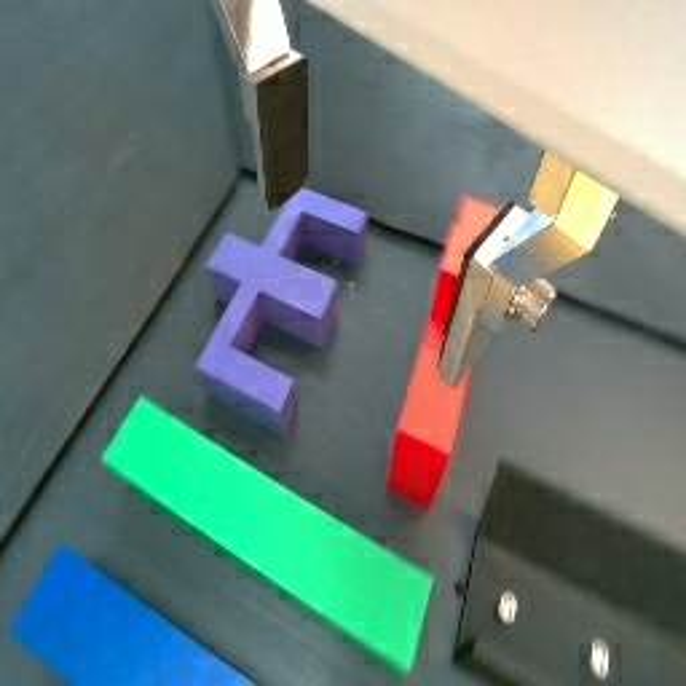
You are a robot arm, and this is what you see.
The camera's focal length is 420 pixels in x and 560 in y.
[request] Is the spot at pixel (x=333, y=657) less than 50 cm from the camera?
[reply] yes
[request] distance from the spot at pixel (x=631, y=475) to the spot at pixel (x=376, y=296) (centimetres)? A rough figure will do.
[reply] 21 cm
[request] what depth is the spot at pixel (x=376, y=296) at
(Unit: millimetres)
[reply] 354 mm
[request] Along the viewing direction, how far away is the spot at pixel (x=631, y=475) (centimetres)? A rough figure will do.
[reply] 28 cm
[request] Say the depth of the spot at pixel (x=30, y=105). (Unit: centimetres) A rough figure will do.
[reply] 29 cm
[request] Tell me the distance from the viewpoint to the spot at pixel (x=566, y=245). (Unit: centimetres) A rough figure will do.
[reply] 10 cm
